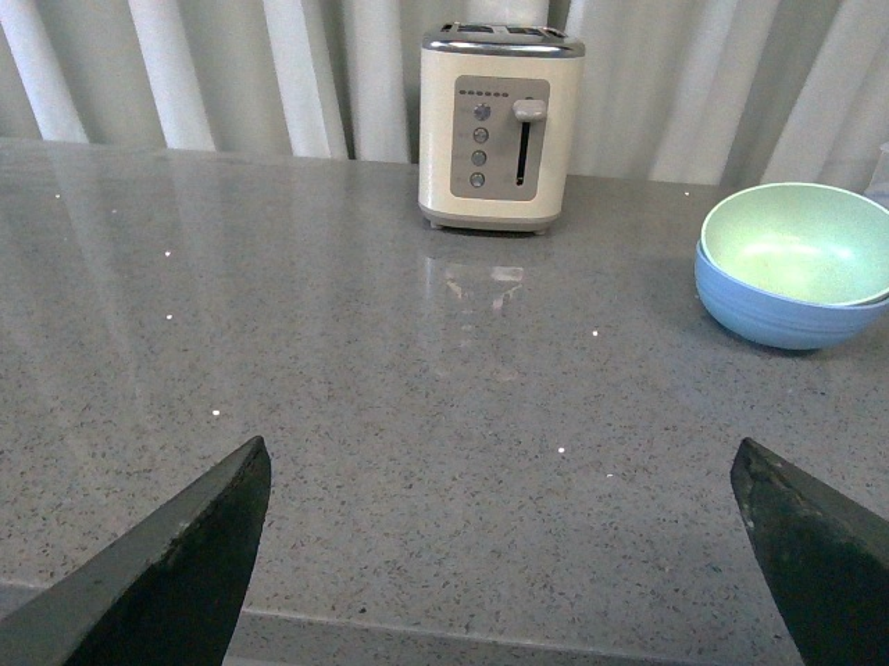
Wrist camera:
Operator: Are my fingertips within 590mm of the blue bowl seen at (782,322)? Answer yes or no.
Robot: yes
Operator: how far the green bowl seen at (803,242) from gripper fingers
Use a full sentence.
Robot: From the fingertips, the distance to the green bowl seen at (803,242) comes to 446mm.
